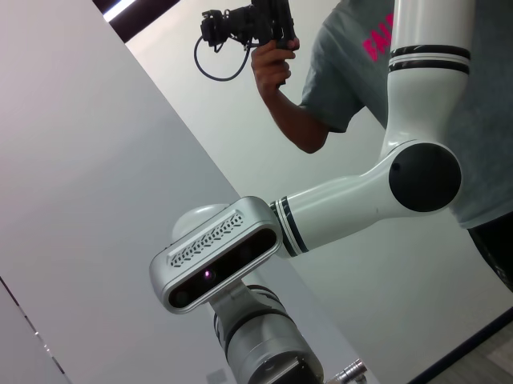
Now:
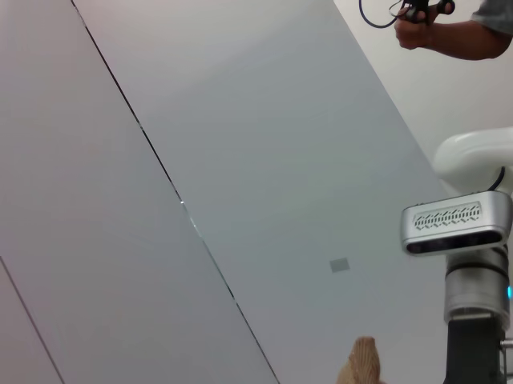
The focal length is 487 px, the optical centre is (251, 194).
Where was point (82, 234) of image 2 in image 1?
out of view
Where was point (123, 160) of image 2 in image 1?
out of view
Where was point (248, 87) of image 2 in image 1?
[102, 206]
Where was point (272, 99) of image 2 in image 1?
[129, 215]
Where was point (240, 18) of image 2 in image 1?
[88, 139]
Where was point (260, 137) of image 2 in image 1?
[119, 255]
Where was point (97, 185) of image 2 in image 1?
out of view
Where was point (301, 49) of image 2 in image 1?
[153, 165]
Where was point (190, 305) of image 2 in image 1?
out of view
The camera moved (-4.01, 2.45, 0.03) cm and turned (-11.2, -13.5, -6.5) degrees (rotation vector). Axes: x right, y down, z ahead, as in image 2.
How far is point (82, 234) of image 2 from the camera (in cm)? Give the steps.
In image 1: out of view, so can't triangulate
Estimated depth ~ 67.7 cm
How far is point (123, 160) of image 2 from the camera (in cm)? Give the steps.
In image 1: out of view, so can't triangulate
Estimated depth ~ 86.5 cm
